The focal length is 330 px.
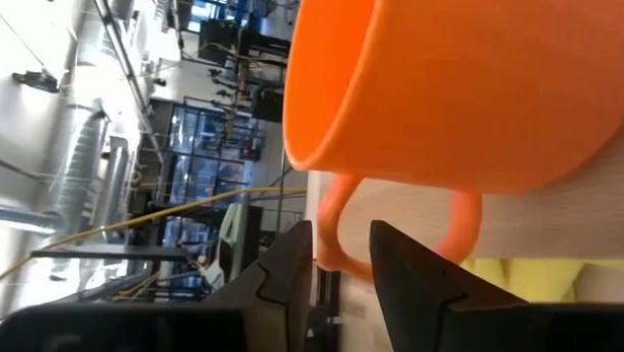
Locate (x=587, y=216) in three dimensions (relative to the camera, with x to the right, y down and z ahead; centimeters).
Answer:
(9.2, 1.4, 10.8)

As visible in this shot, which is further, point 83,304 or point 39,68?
point 39,68

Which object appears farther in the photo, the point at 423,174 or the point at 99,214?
the point at 99,214

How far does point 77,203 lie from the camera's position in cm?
403.8

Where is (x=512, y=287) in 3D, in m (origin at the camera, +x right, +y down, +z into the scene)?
(0.156, 0.087, 0.252)

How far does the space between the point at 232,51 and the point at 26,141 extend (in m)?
2.455

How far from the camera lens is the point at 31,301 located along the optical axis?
132.69 inches

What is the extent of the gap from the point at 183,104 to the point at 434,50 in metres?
5.356

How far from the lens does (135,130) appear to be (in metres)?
4.782

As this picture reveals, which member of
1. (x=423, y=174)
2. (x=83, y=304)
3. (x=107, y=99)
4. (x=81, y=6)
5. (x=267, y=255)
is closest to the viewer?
(x=83, y=304)

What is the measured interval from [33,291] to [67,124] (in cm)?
197.4

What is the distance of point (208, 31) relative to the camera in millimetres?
3710

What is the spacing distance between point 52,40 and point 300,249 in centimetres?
490.2

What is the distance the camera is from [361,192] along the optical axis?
0.269 metres

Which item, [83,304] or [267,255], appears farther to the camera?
[267,255]

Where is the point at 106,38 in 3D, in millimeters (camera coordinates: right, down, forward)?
(-2581, -1734, 4122)

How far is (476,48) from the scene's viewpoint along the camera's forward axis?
72 mm

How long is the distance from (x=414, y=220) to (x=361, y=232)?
0.068 meters

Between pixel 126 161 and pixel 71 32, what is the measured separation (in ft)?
5.682

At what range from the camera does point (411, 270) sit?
0.073m

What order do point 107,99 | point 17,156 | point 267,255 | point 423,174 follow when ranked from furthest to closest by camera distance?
1. point 107,99
2. point 17,156
3. point 423,174
4. point 267,255

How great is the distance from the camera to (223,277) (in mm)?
1096

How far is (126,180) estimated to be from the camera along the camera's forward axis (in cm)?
476.5
